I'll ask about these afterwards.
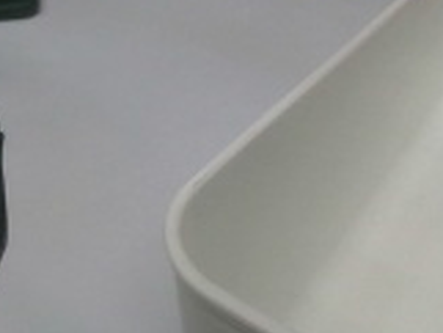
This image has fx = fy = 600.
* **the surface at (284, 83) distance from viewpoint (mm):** 340
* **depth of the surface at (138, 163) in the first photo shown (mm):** 283
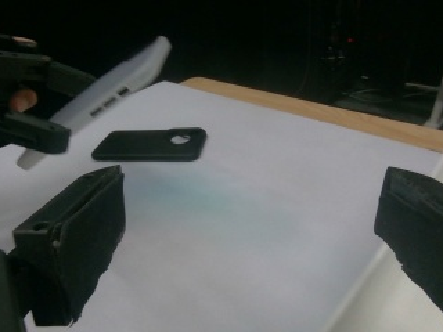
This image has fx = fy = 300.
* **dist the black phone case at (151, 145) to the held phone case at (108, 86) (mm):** 240
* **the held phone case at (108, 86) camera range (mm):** 207
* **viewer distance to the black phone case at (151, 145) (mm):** 444
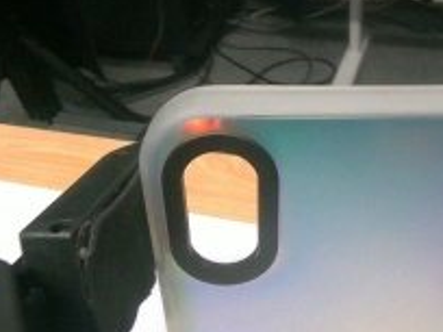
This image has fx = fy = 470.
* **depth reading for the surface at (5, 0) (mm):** 1450
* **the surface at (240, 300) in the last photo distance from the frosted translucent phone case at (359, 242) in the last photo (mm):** 24
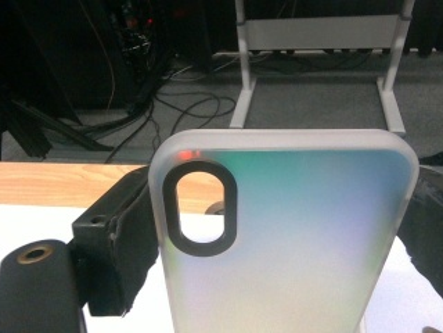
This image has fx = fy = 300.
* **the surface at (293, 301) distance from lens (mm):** 94
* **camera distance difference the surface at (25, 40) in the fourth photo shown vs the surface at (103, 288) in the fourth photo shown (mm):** 1109
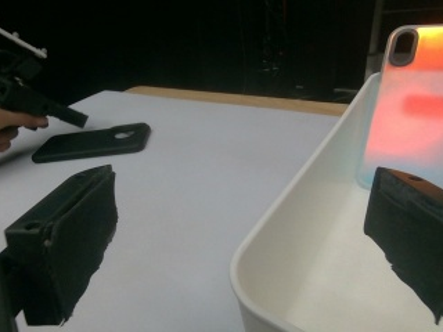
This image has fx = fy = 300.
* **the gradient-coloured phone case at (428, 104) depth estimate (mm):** 258
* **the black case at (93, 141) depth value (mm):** 435
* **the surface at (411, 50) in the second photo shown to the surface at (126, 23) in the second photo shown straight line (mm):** 1334
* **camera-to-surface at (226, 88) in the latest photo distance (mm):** 1626
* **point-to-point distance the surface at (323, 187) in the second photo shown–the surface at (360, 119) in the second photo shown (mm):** 219
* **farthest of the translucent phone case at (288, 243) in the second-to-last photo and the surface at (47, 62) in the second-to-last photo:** surface at (47, 62) in the second-to-last photo
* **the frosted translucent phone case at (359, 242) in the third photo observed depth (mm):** 79
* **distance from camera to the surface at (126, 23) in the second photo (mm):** 1224
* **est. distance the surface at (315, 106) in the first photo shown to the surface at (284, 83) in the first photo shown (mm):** 178
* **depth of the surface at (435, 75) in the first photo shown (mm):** 282
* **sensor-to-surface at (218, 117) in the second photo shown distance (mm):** 518
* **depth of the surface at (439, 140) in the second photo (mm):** 426
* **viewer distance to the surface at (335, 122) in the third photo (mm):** 68
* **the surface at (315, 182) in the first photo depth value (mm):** 189
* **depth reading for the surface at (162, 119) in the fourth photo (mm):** 1660
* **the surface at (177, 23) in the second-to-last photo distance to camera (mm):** 1715
